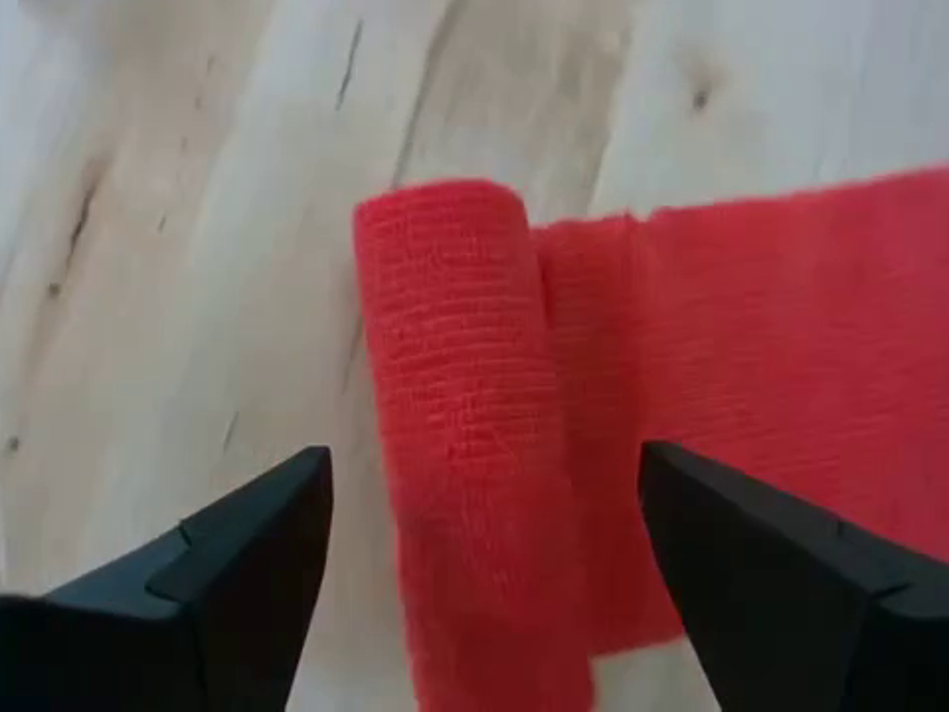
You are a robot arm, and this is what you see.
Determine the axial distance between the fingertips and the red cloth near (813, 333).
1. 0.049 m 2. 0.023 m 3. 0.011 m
1
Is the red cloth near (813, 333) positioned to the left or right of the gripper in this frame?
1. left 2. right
2
